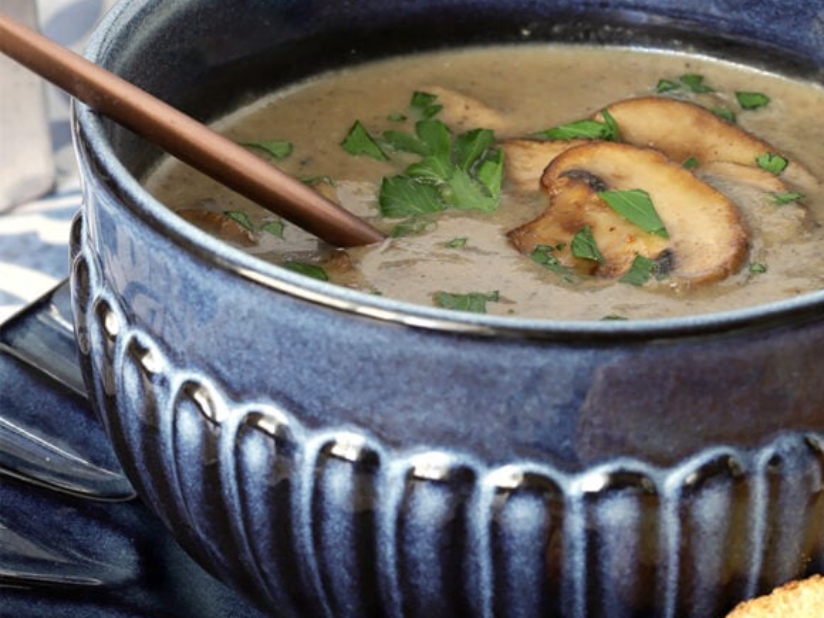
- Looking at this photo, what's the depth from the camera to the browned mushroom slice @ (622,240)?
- 52.2 centimeters.
